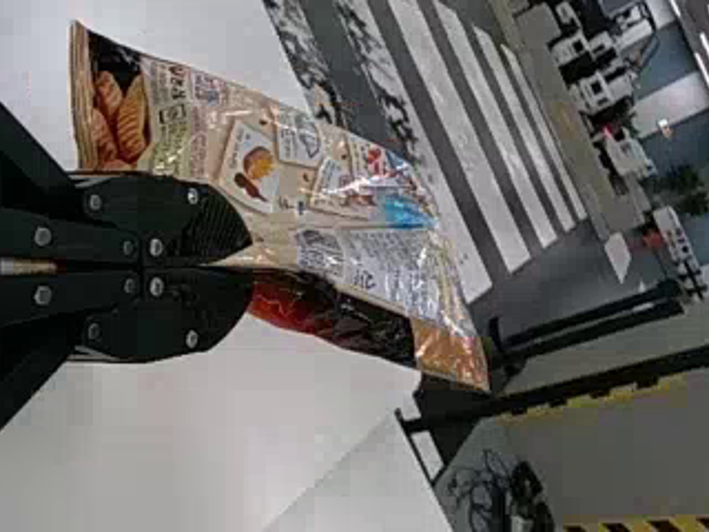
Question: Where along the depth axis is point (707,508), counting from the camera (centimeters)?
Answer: It's 173.8 cm away.

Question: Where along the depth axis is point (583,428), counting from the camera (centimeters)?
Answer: It's 200.1 cm away.

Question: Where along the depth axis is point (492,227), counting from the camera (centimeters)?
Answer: It's 304.1 cm away.

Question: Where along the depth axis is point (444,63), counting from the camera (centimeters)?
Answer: It's 345.9 cm away.

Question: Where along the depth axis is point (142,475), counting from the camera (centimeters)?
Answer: It's 29.5 cm away.

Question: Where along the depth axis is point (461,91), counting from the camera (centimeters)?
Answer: It's 356.0 cm away.

